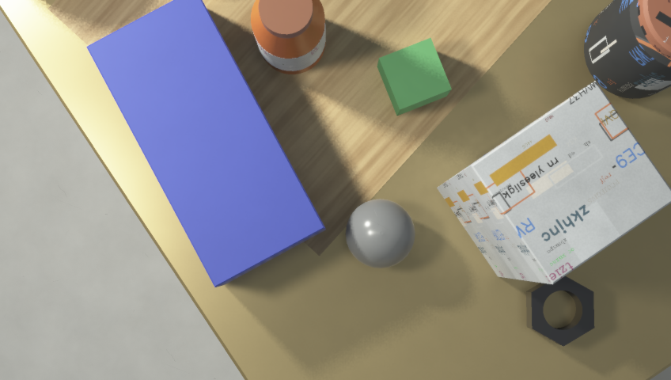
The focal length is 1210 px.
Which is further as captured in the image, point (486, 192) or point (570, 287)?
point (570, 287)

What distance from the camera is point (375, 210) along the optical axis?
2.396ft

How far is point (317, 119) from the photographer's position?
2.530 feet

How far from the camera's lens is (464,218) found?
73.8 cm

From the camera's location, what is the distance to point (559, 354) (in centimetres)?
76.4

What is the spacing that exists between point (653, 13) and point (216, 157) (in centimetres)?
26.0

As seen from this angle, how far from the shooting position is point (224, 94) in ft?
2.341

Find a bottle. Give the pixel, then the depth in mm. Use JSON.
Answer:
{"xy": [290, 33], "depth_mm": 667}

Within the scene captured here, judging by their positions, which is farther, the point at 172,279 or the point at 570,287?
the point at 172,279

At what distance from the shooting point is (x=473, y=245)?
0.767 m

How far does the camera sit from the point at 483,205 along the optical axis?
0.623m

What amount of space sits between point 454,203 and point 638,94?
134 millimetres

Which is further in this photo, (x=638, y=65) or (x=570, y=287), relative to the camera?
(x=570, y=287)

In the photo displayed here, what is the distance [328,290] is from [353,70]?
0.140 metres

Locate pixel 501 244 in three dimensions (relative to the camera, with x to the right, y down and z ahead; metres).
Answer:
(0.089, 0.029, 0.653)

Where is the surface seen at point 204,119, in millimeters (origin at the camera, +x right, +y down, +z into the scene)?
(-77, -42, 713)

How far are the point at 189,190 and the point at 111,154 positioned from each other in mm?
86

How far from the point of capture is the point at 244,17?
775 mm
